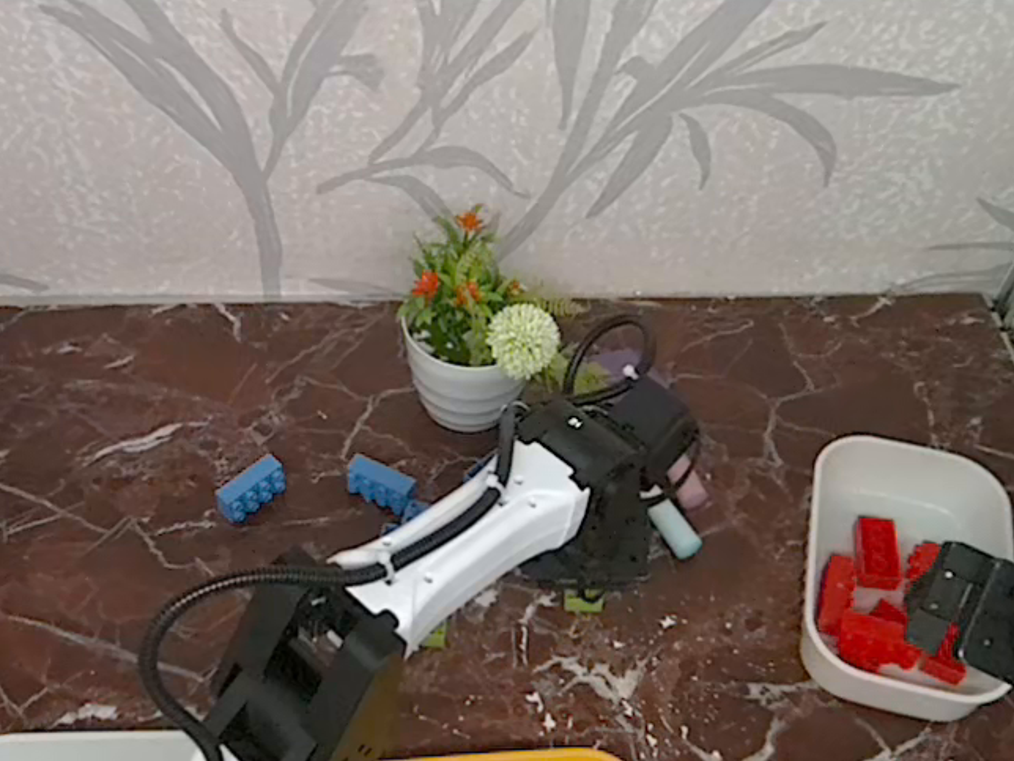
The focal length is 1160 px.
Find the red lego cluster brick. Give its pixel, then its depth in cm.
(840, 572), 103.5 cm
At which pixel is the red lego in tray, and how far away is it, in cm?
(876, 560), 100.4 cm
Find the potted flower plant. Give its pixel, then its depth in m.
(468, 325), 1.020 m
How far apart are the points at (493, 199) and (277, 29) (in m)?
0.277
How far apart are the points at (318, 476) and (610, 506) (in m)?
0.399
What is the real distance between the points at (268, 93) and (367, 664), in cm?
64.4
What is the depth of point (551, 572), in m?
0.917
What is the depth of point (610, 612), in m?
1.004
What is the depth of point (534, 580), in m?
0.917
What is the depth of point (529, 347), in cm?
98.8
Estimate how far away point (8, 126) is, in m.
1.102
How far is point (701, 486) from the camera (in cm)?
106.7
